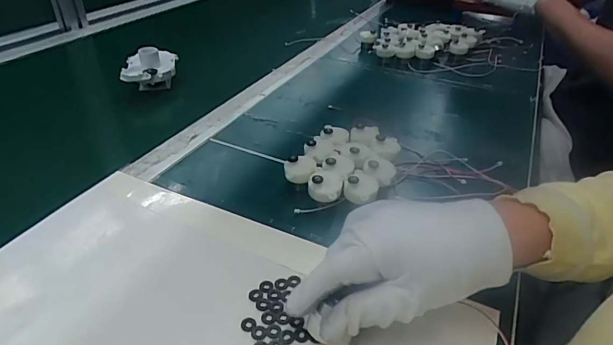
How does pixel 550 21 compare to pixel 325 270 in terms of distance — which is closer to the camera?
pixel 325 270

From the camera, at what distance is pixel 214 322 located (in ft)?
0.96

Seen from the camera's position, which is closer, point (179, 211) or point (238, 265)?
point (238, 265)

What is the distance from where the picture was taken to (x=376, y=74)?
66.0 centimetres

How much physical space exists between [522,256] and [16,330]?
0.35 meters

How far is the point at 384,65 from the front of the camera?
2.244 feet

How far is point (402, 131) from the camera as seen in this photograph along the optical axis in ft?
1.67

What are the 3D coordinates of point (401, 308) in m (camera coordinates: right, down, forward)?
(0.059, 0.085, 0.254)

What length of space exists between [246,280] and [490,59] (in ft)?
1.95

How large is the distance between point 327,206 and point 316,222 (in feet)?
0.07

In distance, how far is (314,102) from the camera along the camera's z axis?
569 mm

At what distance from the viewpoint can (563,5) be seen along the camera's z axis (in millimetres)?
747

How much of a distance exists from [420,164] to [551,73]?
81.5 cm

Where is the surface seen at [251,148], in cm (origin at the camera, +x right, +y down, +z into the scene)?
(-6.4, -2.8, 47.4)

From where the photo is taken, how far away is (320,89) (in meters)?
0.60

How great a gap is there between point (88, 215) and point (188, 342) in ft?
0.56

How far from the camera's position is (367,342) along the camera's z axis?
280 mm

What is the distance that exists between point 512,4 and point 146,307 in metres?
0.88

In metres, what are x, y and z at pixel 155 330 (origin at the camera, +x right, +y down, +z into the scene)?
(-0.105, 0.110, 0.283)

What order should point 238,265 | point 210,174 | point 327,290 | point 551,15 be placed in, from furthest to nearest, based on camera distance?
point 551,15
point 210,174
point 238,265
point 327,290

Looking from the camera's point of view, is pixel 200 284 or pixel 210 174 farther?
pixel 210 174

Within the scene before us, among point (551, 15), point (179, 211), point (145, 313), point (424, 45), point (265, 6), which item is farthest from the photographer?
point (265, 6)

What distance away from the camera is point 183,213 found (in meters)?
0.38
